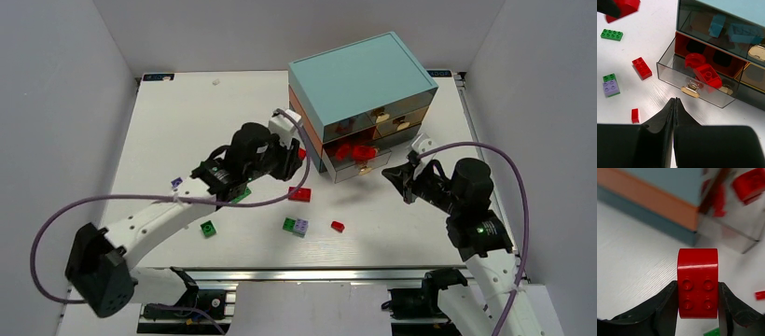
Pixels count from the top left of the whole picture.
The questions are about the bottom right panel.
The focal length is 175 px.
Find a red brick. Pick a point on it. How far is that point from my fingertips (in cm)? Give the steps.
Where the fingertips would meet: pixel (698, 285), depth ≈ 14.9 cm
Red brick: pixel (698, 271), depth ≈ 13.3 cm
Ahead = object depth − fingertip depth = 13.3 − 14.9 = -1.6 cm
Right of the fingertips ≈ 0.0 cm
Down from the fingertips ≈ -1.3 cm
Distance = √(ahead² + right² + down²) = √((-1.6)² + 0.0² + (-1.3)²) = 2.1 cm
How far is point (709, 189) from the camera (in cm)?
21.9
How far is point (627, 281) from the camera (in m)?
0.335
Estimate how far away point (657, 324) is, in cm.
7.8
